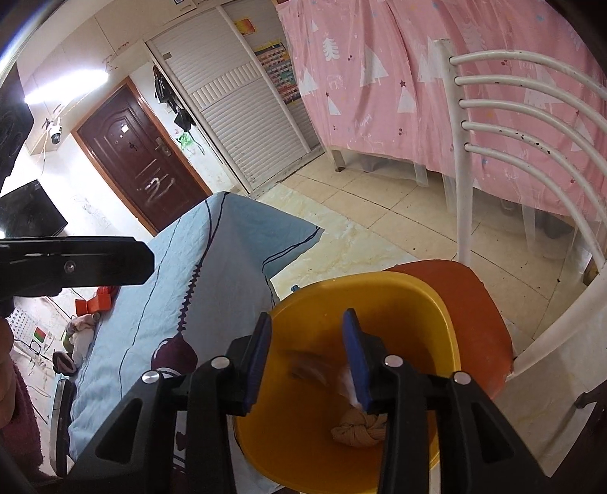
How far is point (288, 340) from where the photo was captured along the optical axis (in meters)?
0.288

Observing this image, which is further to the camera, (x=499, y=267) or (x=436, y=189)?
(x=436, y=189)

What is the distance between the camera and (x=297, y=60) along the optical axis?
131.0 centimetres

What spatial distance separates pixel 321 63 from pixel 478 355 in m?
1.641

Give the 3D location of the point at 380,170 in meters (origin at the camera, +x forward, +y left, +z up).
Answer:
(1.533, -0.537, 0.545)

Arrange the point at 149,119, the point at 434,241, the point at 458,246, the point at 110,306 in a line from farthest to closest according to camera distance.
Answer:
the point at 149,119, the point at 434,241, the point at 458,246, the point at 110,306

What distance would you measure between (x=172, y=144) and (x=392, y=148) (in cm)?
225.5

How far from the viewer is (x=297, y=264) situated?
52.46 inches

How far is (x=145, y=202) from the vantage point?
2282 mm

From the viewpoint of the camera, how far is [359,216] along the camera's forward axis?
138.8 centimetres

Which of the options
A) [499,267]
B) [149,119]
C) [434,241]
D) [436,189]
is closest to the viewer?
[499,267]

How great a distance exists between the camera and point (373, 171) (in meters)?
1.605

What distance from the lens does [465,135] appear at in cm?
27.4

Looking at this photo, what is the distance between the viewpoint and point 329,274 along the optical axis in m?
1.173

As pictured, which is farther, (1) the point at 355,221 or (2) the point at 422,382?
(1) the point at 355,221

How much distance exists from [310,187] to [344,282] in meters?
1.770

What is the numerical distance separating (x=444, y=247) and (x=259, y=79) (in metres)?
2.057

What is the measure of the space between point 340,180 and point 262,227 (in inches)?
59.73

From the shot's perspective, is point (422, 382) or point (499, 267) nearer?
point (422, 382)

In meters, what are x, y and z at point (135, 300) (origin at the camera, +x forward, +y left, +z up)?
(0.231, 0.208, -0.062)

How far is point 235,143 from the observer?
1.959 metres

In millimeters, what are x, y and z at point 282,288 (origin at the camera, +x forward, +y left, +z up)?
(1253, 112, -223)

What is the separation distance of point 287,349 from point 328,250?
1.030 metres
